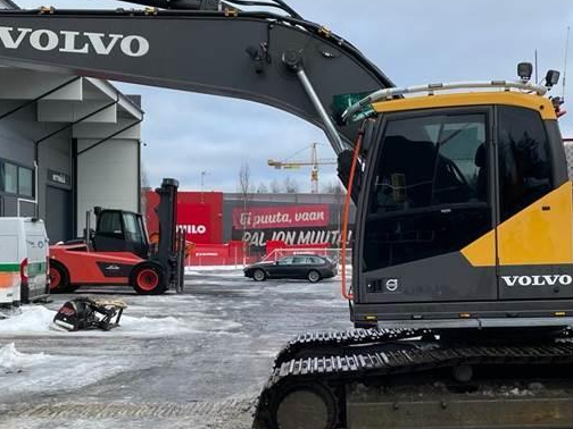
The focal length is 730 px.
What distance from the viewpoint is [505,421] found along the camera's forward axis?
5.14 m

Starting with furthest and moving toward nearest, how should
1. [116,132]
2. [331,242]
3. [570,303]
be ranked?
[331,242]
[116,132]
[570,303]

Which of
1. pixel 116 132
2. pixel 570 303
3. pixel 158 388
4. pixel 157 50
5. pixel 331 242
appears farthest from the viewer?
pixel 331 242

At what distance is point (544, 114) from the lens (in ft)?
17.0

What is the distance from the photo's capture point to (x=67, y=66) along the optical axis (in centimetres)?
636

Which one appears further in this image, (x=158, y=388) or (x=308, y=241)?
(x=308, y=241)

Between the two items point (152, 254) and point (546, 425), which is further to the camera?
point (152, 254)

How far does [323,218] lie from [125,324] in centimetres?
3511

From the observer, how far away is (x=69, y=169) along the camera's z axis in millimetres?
32183

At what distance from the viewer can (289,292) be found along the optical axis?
939 inches

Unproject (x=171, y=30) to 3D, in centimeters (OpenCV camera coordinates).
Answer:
(-95, -154, 632)

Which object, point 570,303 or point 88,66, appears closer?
point 570,303

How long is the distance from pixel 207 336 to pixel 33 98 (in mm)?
14234

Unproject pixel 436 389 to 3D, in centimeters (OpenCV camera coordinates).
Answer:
(109, 128, 524)

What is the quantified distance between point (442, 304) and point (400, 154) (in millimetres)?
1113

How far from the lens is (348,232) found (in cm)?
538

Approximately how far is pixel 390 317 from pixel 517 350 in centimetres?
99

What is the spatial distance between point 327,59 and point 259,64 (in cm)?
57

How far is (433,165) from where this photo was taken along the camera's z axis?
17.1 ft

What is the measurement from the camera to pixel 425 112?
521 cm

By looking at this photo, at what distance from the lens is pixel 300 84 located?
6144 mm

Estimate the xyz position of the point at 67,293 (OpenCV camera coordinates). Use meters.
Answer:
(-6.46, 2.38, 22.62)

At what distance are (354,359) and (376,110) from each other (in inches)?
73.6
